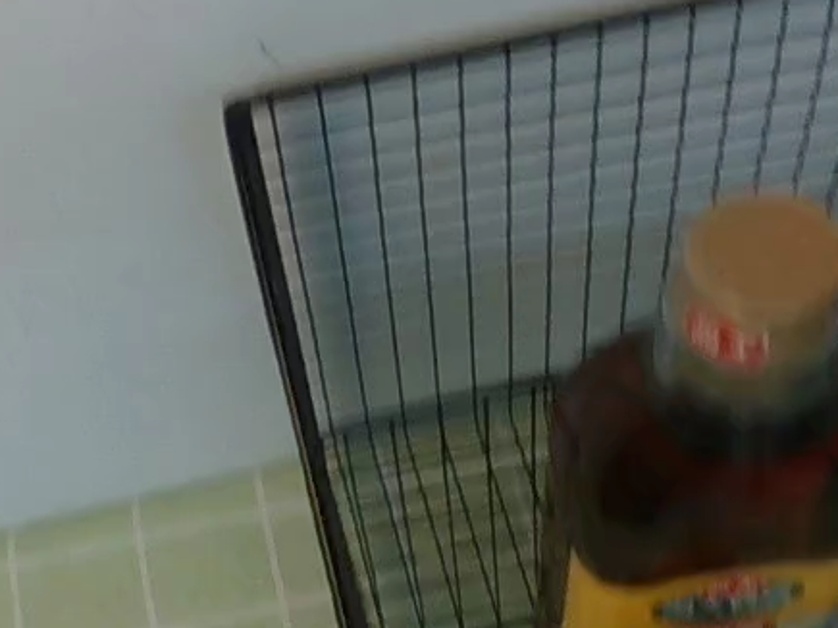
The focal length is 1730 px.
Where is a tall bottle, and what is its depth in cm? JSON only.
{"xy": [719, 445], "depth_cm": 37.6}
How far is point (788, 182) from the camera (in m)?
0.591
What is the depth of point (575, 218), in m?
0.579
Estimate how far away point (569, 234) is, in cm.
58.4
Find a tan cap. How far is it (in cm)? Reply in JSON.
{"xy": [752, 301], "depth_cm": 35.0}
